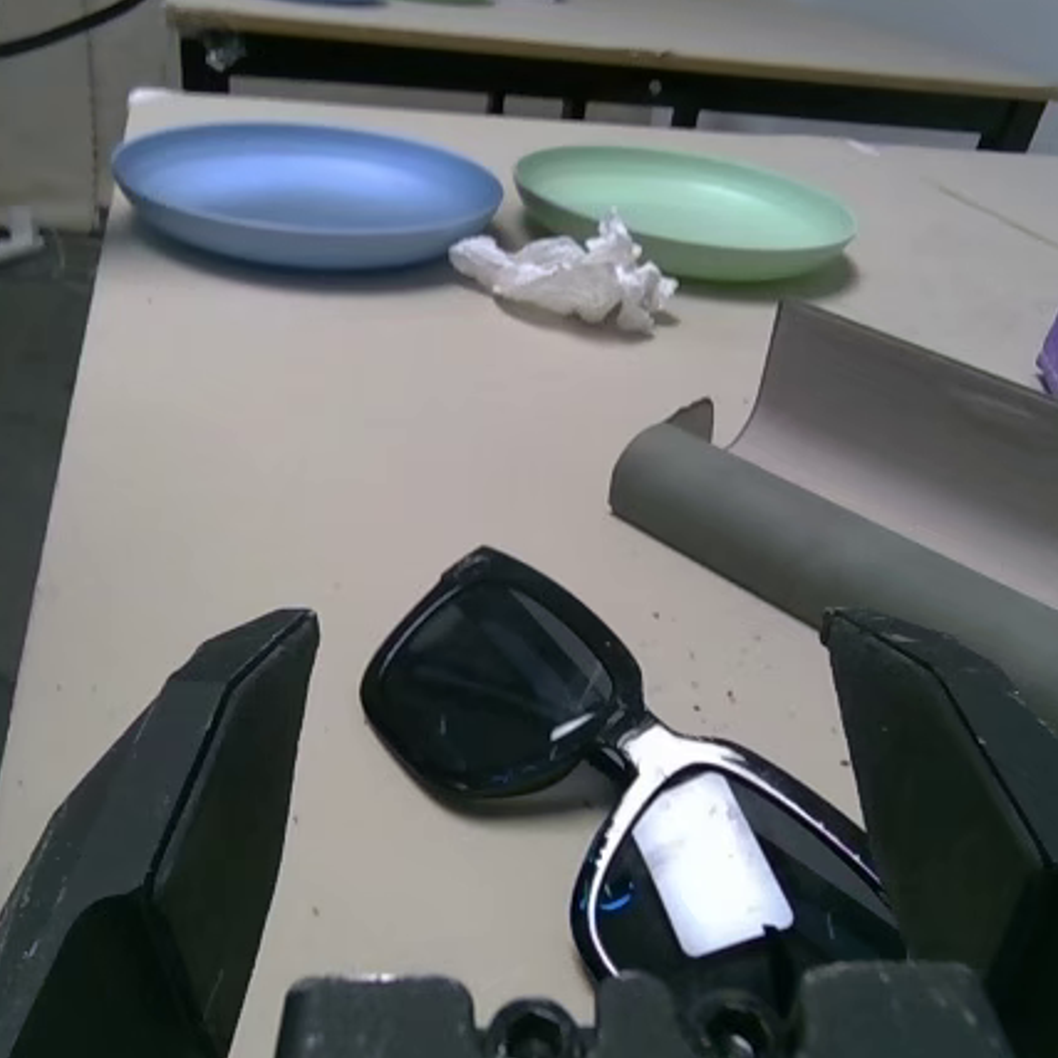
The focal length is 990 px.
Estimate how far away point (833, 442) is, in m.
0.333
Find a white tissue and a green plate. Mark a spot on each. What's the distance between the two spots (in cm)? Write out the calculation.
White tissue: pixel (558, 276), depth ≈ 41.7 cm
Green plate: pixel (712, 216), depth ≈ 56.7 cm
Difference in the image plane ≈ 12.7 cm
Depth difference = 56.7 - 41.7 = 15.0 cm
Distance = √(difference in the image plane² + depth difference²) = √(12.7² + 15.0²) = 19.7 cm
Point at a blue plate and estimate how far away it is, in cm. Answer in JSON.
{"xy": [298, 196], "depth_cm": 50.7}
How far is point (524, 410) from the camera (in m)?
0.344
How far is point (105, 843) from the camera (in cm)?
7.9
